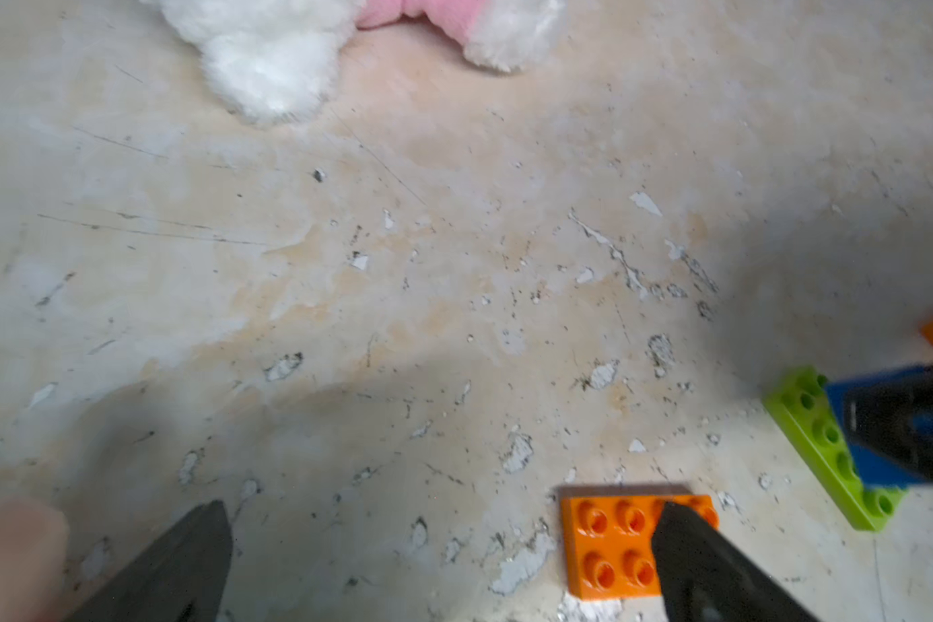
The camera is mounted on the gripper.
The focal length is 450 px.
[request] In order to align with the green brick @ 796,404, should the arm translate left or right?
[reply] It's right for the green brick @ 796,404.
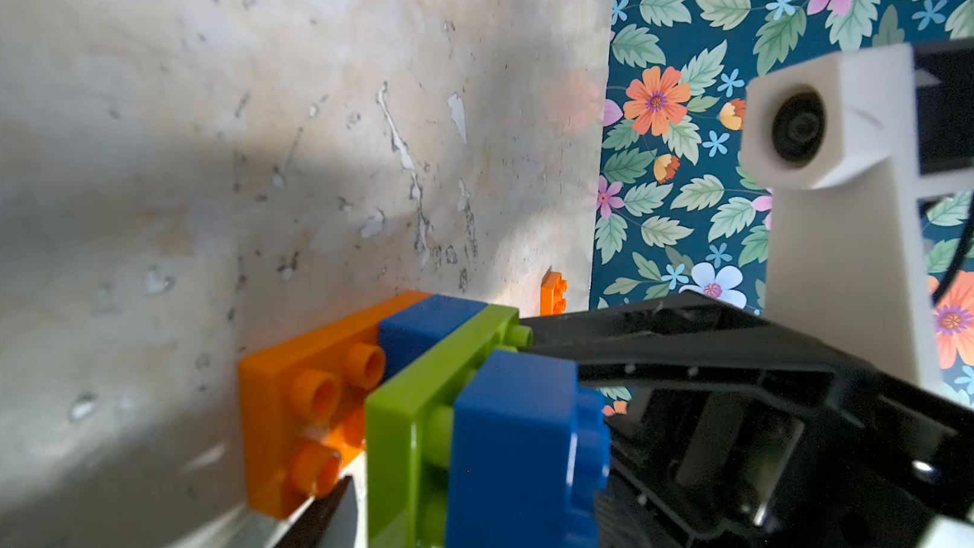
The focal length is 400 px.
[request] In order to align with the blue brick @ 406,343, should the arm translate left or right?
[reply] It's left for the blue brick @ 406,343.
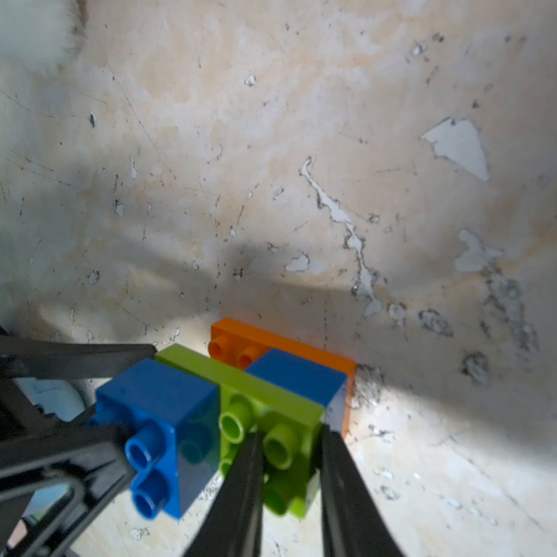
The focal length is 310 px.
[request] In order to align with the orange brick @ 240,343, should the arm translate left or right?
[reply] It's left for the orange brick @ 240,343.
